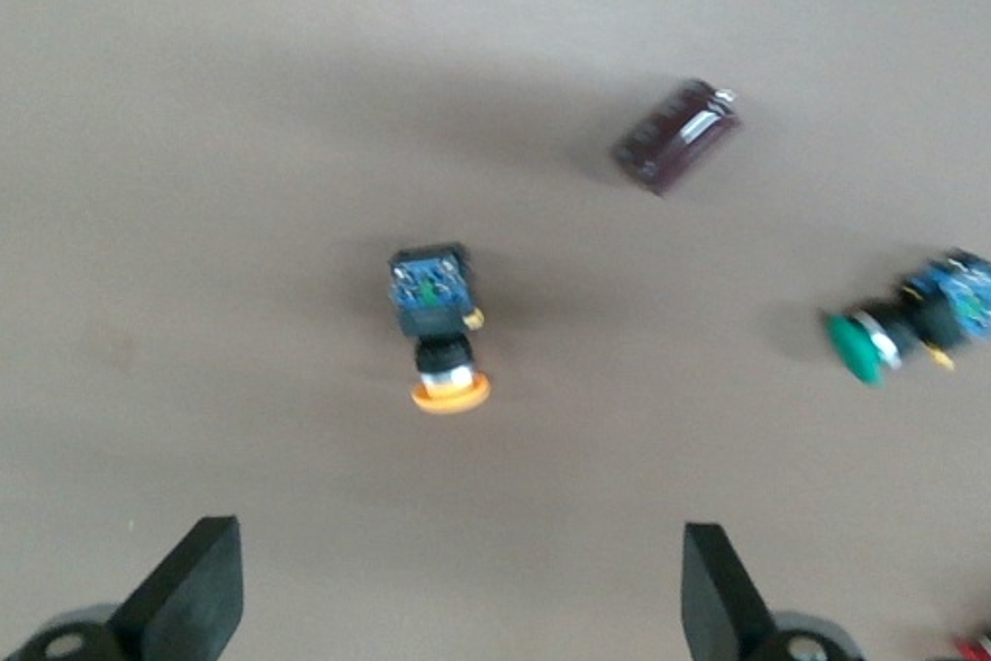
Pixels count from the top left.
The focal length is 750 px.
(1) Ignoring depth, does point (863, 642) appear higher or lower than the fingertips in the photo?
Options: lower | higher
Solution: lower
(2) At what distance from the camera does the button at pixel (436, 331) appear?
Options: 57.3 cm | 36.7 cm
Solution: 36.7 cm
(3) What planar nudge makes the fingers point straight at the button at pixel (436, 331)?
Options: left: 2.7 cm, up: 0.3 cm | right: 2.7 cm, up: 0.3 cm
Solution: left: 2.7 cm, up: 0.3 cm
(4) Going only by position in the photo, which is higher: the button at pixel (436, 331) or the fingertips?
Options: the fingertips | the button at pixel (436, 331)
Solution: the button at pixel (436, 331)
